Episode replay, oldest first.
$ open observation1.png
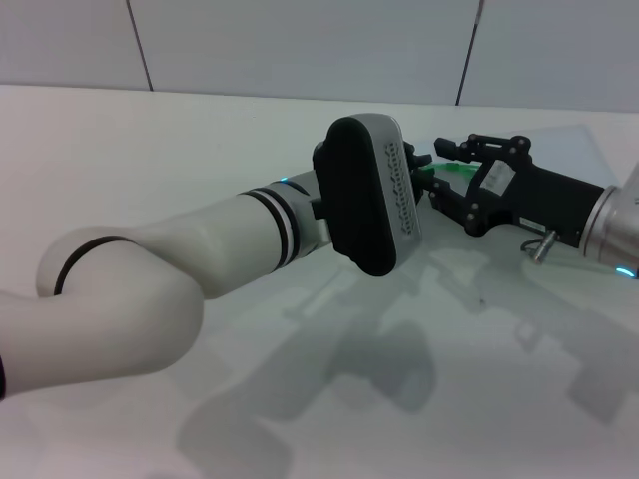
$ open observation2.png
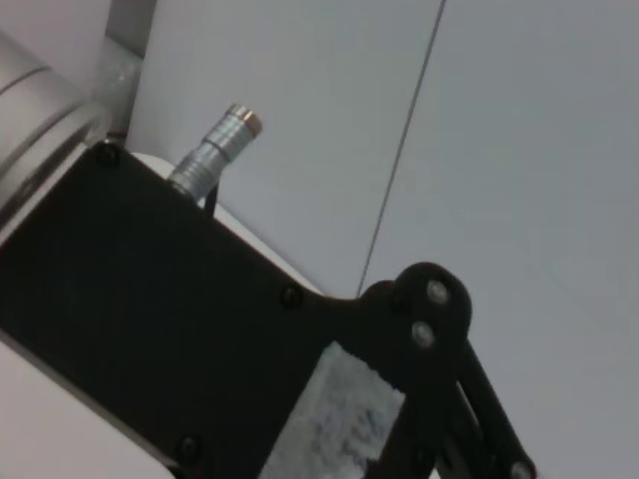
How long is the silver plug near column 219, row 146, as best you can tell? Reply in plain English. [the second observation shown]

About 22 millimeters, I think.

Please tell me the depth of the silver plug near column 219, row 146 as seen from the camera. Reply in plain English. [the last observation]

Its depth is about 180 millimeters.

